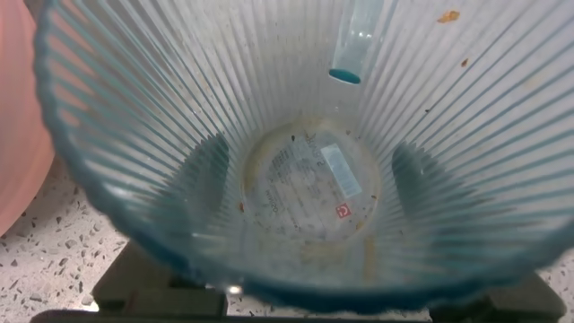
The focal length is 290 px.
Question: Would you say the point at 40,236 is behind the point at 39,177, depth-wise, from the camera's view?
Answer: yes

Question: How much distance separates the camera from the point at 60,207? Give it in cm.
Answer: 12.9 centimeters

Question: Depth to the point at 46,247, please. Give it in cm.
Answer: 12.5 centimeters

